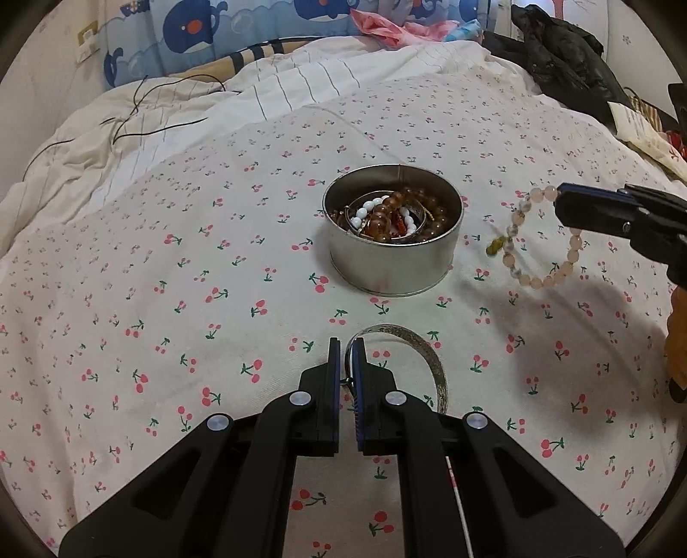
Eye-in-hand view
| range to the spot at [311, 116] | 13.4 inches |
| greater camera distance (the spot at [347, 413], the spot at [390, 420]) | The spot at [347, 413] |
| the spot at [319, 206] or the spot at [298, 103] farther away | The spot at [298, 103] |
